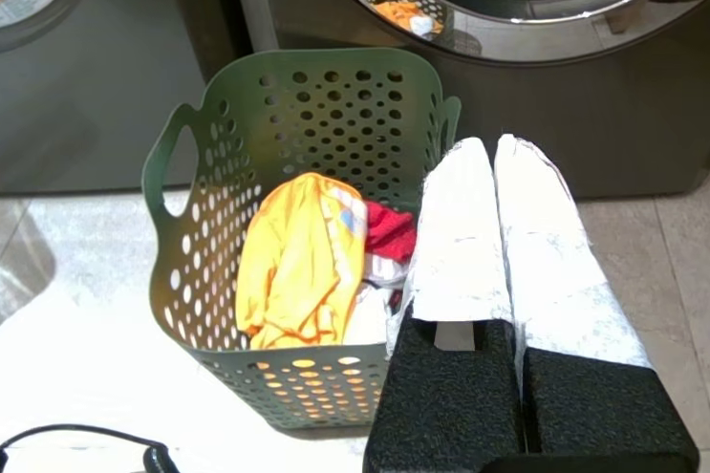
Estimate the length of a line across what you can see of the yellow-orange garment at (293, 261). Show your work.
Real span ~ 14.3 cm
Opposite edges: (241, 257), (362, 268)
Span in pixels = sqrt((362 - 241)**2 + (268 - 257)**2) = 121 px
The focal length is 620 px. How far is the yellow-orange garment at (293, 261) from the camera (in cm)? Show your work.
Distance = focal length * real span / span in pixels = 620 * 14.3 / 121 = 73.3 cm
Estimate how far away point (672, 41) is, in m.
0.715
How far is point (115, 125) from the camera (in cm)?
83.2
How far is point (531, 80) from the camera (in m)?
0.751
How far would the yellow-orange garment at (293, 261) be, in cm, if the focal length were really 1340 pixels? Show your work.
Distance = focal length * real span / span in pixels = 1340 * 14.3 / 121 = 158.4 cm
